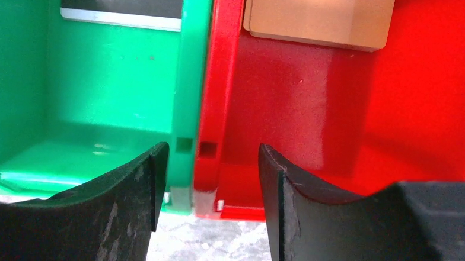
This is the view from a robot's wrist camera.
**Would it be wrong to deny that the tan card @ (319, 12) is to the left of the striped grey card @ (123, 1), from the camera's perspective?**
no

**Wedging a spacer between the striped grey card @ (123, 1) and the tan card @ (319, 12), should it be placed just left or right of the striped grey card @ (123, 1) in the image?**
right

